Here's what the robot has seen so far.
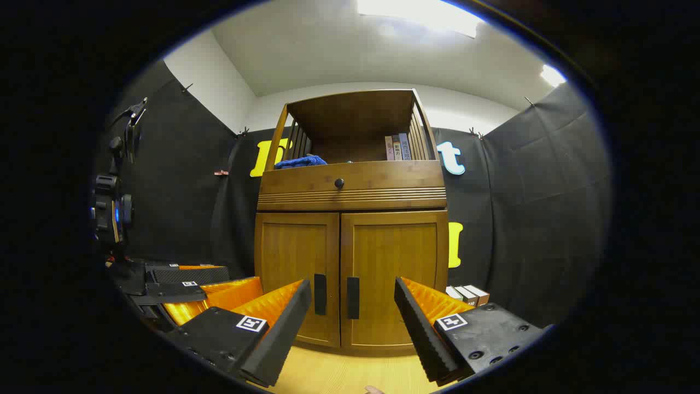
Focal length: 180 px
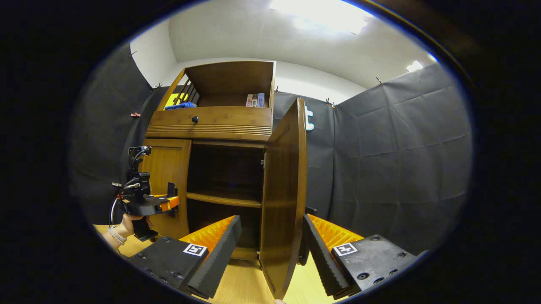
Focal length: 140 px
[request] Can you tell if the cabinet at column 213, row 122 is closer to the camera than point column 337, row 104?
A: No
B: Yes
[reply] B: Yes
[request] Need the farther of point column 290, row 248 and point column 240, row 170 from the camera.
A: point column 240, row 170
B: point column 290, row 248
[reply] A: point column 240, row 170
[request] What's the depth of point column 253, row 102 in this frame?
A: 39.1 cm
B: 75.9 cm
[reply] B: 75.9 cm
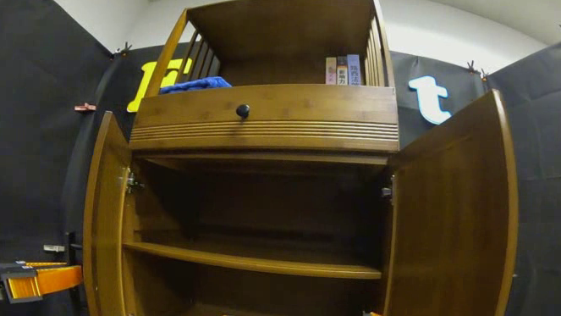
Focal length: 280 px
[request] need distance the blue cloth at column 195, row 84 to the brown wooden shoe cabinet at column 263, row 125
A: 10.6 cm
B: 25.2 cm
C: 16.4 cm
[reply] B: 25.2 cm
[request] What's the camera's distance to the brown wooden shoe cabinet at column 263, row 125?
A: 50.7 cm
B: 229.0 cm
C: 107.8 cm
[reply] A: 50.7 cm
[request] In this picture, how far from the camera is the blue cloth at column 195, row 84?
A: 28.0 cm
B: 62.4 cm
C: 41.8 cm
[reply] B: 62.4 cm
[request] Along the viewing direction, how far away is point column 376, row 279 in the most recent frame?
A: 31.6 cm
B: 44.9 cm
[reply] B: 44.9 cm
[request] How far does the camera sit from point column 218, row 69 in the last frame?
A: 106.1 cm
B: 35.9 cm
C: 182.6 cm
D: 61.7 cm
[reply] A: 106.1 cm
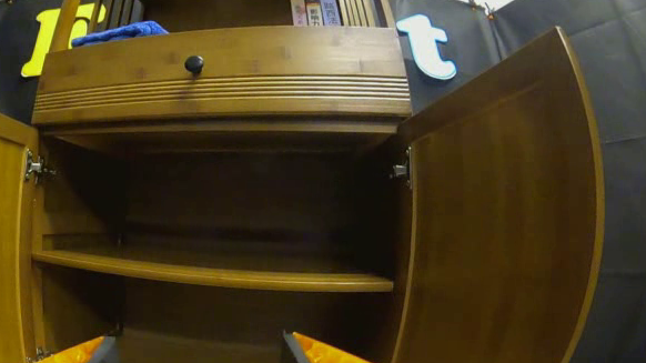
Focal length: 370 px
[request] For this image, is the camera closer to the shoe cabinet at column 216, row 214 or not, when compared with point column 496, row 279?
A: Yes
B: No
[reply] B: No
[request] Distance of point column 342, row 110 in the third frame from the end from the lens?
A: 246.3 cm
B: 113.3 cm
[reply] B: 113.3 cm
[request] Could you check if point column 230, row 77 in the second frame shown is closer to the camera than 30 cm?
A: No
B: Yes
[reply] A: No
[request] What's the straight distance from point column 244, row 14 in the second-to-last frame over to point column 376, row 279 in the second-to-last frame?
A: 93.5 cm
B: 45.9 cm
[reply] A: 93.5 cm
